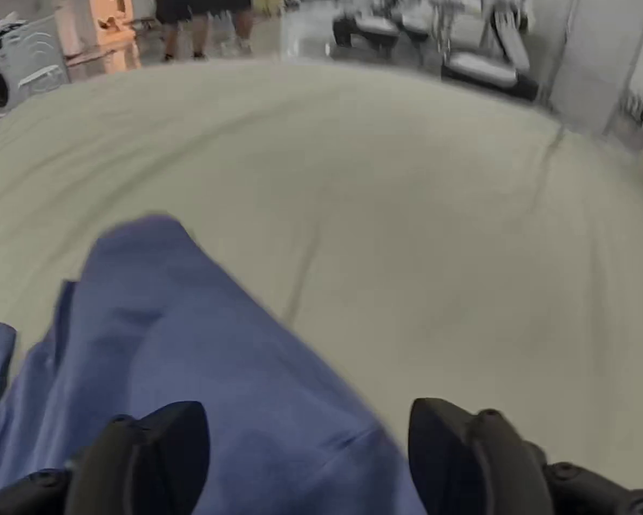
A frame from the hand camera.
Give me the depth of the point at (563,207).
10.6 inches
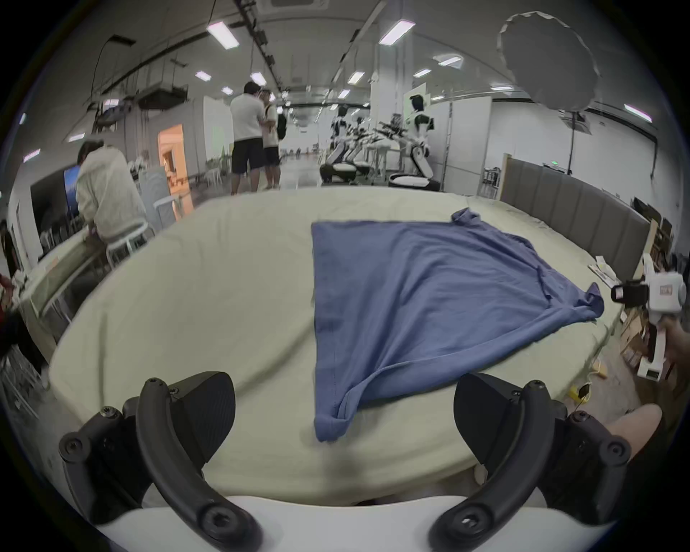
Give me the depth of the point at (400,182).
100.3 inches
